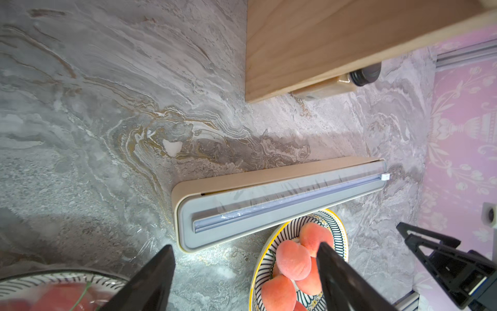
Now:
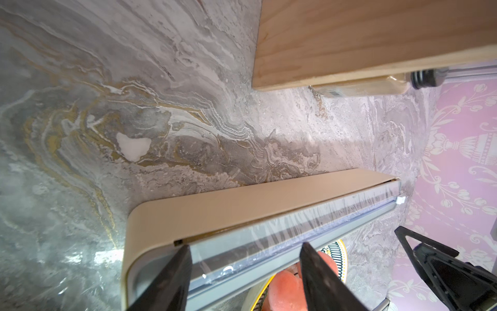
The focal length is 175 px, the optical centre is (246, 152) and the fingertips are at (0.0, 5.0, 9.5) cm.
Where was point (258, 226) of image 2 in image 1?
[254, 188]
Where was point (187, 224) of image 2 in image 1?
[208, 187]
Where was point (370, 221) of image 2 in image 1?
[362, 198]
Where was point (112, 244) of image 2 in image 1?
[163, 211]
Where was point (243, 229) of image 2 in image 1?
[243, 189]
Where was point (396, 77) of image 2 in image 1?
[342, 79]
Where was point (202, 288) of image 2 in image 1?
[219, 221]
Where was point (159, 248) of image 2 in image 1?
[192, 196]
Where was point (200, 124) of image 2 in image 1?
[212, 130]
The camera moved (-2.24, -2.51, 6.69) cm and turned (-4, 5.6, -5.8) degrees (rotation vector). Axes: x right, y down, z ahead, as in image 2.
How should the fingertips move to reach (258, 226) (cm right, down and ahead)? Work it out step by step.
Match in image 1: (254, 188)
Lens distortion: small
Corrected for the turn = (254, 188) rotated by (4, -5.6, 5.8) degrees = (234, 175)
Disparity in y = 175 - 226 = -51 px
Pixels from centre = 175 - 152 = 23 px
Depth = (focal length * move down - pixels from centre * move ahead) / disparity = (175 * (-2.51) - 23 * 6.69) / (-51) = (-439.25 - 153.87) / (-51) = -593.12 / (-51) = 11.6 cm
Right of the camera ~ 0.8 cm
Down from the camera ~ 4.6 cm
Offset = (right, down, depth) - fingertips = (0.8, 4.6, 11.6) - (0.0, 5.0, 9.5) = (0.8, -0.4, 2.1) cm
If I closed now, would that point be between the fingertips? no
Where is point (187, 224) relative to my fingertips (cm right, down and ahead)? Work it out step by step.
Match in image 1: (208, 187)
Lens distortion: small
Corrected for the turn = (208, 187) rotated by (4, -5.6, 5.8) degrees = (187, 170)
Disparity in y = 170 - 224 = -54 px
Pixels from centre = 170 - 152 = 18 px
Depth = (focal length * move down - pixels from centre * move ahead) / disparity = (175 * (-2.51) - 18 * 6.69) / (-54) = (-439.25 - 120.42) / (-54) = -559.67 / (-54) = 10.4 cm
Right of the camera ~ -3.6 cm
Down from the camera ~ 4.0 cm
Offset = (right, down, depth) - fingertips = (-3.6, 4.0, 10.4) - (0.0, 5.0, 9.5) = (-3.6, -1.0, 0.9) cm
If I closed now, would that point be between the fingertips? maybe
